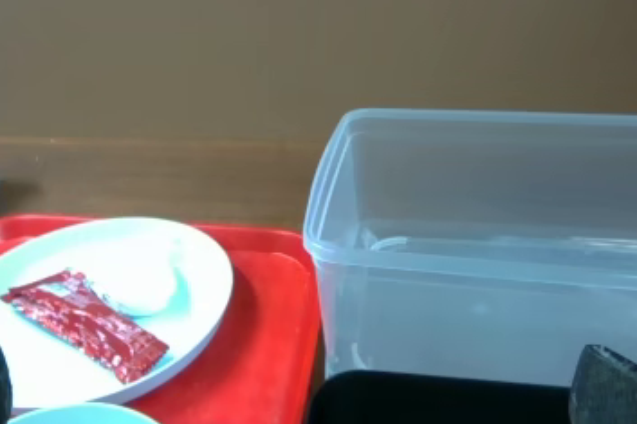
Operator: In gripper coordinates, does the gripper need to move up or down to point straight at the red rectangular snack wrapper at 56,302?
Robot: down
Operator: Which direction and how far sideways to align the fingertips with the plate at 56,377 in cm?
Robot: 13.6 left
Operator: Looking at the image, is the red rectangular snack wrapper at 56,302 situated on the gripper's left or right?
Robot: left
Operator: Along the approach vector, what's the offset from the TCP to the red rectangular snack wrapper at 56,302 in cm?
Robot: 23.4
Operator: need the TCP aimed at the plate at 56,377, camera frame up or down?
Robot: down
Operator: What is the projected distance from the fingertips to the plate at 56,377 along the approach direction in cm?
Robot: 18.0
